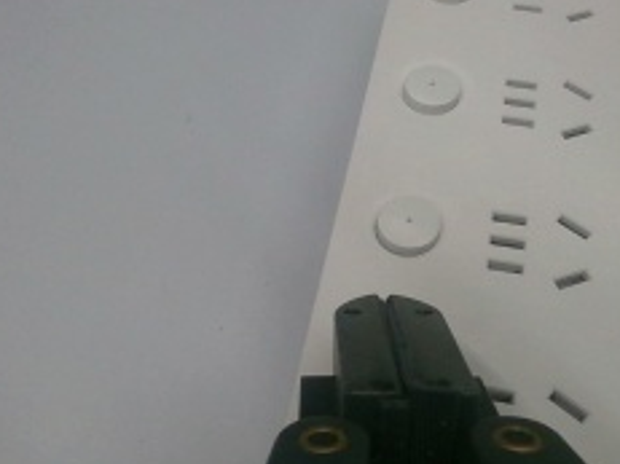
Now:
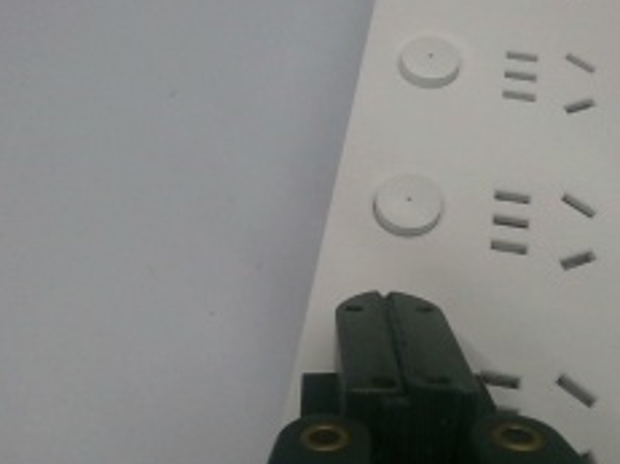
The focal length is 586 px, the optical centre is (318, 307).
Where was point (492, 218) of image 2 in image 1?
[489, 239]
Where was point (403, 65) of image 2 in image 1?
[407, 93]
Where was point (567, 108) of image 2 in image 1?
[564, 134]
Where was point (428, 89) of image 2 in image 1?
[430, 116]
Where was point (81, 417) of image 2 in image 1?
[93, 426]
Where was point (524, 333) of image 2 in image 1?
[518, 350]
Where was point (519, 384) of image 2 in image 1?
[513, 400]
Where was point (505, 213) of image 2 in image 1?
[503, 234]
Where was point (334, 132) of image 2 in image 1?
[341, 156]
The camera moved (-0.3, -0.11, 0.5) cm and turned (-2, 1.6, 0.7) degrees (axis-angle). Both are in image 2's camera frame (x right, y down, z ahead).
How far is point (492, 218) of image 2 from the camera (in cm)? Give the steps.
Match in image 1: (489, 239)
Lens distortion: small
With the camera's turn undone = (489, 239) rotated by (2, -1.6, -0.7) degrees = (471, 217)
Shift in x = 471 - 492 = -21 px
Pixels from centre = 471 - 318 = 153 px
Depth = (focal length * move right - pixels from centre * move ahead) / shift = (586 * (-0.3) - 153 * 0.5) / (-21) = (-175.8 - 76.5) / (-21) = -252.3 / (-21) = 12.0 cm
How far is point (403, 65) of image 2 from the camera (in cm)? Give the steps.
Match in image 1: (407, 93)
Lens distortion: small
With the camera's turn undone = (407, 93) rotated by (2, -1.6, -0.7) degrees = (389, 69)
Shift in x = 389 - 403 = -14 px
Pixels from centre = 389 - 318 = 71 px
Depth = (focal length * move right - pixels from centre * move ahead) / shift = (586 * (-0.3) - 71 * 0.5) / (-14) = (-175.8 - 35.5) / (-14) = -211.3 / (-14) = 15.1 cm
